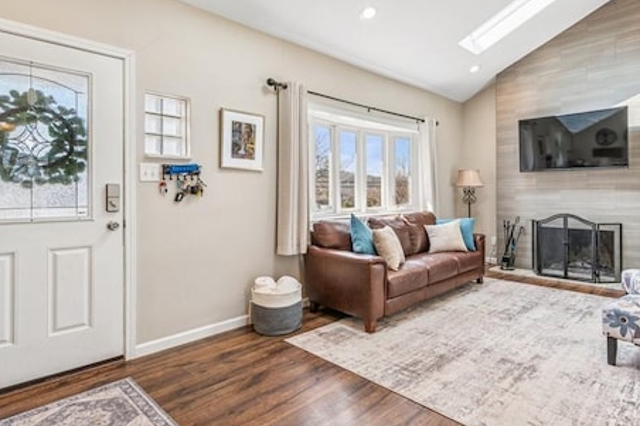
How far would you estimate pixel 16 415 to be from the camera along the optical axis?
2.15 meters

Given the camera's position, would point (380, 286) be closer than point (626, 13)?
Yes

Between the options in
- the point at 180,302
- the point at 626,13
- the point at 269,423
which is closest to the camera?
the point at 269,423

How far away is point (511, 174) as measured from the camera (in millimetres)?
5243

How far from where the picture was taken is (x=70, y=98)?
8.26ft

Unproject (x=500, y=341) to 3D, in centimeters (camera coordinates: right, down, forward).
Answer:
(136, 96, 281)

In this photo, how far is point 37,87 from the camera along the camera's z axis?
2413 millimetres

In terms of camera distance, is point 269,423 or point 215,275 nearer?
point 269,423

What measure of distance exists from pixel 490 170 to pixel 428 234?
2026 millimetres

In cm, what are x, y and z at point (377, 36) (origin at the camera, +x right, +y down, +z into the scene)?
(59, -178, 376)

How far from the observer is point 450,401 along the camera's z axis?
81.3 inches

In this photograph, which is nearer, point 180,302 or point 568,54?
point 180,302

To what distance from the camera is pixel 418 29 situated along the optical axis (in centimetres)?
382

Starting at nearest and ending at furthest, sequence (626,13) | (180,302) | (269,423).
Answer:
(269,423) → (180,302) → (626,13)

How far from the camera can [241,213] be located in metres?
3.31

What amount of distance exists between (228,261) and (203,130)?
1.06 m

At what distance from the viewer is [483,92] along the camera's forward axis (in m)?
5.67

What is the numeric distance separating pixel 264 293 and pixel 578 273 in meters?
4.06

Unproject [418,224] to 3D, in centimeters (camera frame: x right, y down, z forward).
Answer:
(117, 13, 443)

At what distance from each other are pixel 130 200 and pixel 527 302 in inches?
143

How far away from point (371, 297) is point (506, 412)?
1.30 metres

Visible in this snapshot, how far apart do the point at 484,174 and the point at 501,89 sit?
1265 millimetres

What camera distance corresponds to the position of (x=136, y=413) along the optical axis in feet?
6.92
